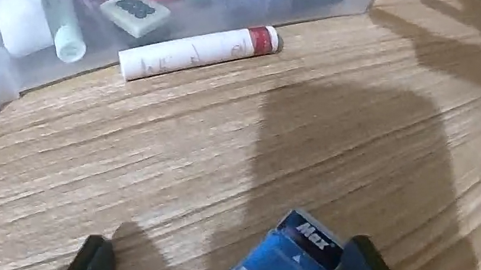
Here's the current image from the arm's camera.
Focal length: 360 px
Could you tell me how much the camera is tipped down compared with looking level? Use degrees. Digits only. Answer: 51
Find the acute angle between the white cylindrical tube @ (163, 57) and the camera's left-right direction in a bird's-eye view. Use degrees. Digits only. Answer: 22
